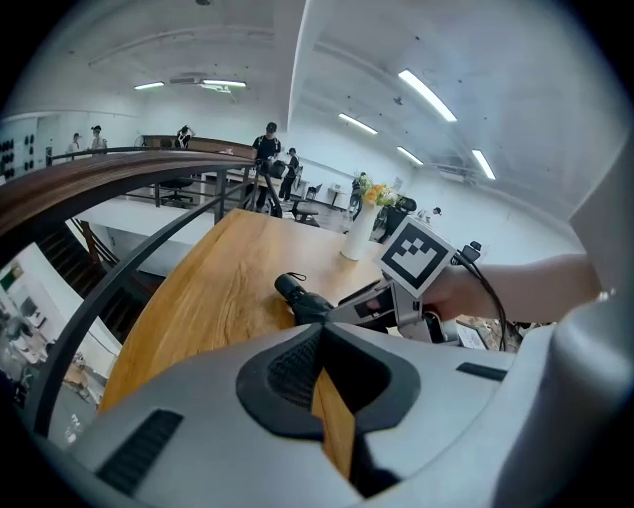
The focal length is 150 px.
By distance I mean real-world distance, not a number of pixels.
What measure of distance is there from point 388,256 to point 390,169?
618.9cm

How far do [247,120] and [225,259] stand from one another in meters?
5.258

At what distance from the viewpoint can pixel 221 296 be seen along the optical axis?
0.270 m

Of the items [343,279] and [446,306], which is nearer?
[446,306]

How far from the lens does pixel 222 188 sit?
74.6 cm

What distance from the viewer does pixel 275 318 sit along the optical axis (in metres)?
0.278

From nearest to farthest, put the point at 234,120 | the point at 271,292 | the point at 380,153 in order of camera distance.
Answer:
the point at 271,292 → the point at 234,120 → the point at 380,153

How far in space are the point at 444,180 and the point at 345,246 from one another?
6.173 metres

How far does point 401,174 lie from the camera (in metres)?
4.933

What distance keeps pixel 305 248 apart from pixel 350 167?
203.67 inches

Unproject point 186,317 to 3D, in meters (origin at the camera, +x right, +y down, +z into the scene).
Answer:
(-0.228, 0.112, 0.204)

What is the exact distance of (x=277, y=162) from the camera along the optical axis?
418.6 centimetres

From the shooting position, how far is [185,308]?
21.5 centimetres

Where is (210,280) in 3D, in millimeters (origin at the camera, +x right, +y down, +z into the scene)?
(-235, 59, 291)

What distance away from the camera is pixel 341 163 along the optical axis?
4.558 metres

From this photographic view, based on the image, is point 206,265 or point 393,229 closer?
point 206,265

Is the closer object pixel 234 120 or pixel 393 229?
pixel 393 229

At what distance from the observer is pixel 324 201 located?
17.135 ft

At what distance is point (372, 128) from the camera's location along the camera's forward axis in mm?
3243

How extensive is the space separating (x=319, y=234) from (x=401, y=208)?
1.477m

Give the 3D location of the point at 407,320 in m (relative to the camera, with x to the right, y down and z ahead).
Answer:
(0.110, 0.081, 0.159)

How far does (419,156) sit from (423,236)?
6.253 meters

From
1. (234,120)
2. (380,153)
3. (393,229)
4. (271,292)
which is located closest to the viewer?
(271,292)
